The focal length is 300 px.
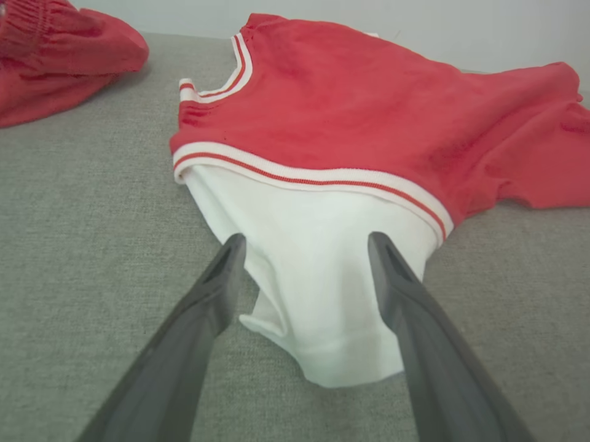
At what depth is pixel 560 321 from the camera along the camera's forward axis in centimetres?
15.2

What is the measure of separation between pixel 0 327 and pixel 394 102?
0.268 m

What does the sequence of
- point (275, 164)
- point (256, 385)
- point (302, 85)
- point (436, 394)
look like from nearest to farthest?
point (436, 394)
point (256, 385)
point (275, 164)
point (302, 85)

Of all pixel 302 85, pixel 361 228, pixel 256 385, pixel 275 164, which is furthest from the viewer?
pixel 302 85

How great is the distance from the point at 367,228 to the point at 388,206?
0.70 inches

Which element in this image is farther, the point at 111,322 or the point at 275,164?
the point at 275,164

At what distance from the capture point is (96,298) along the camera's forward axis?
13.2cm

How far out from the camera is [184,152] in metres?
0.155

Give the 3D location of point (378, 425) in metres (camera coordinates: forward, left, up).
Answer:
(0.114, -0.034, -0.082)

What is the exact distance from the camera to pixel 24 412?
10.3 centimetres

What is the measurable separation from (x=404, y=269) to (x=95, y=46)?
23.2cm

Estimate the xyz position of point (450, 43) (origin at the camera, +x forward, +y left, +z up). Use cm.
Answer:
(57.2, -29.9, 34.3)

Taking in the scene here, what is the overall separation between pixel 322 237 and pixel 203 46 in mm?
303

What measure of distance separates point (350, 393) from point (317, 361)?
0.023 m

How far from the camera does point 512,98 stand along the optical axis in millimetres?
247

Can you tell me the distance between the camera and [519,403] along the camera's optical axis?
0.413 feet

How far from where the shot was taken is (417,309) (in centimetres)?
7.7

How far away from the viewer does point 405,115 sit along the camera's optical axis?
223mm

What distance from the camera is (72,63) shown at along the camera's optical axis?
0.631 ft

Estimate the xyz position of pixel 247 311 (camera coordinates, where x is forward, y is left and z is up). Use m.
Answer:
(0.136, 0.022, -0.042)

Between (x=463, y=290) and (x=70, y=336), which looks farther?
(x=463, y=290)

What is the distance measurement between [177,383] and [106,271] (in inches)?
3.99

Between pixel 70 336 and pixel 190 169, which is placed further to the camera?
pixel 190 169
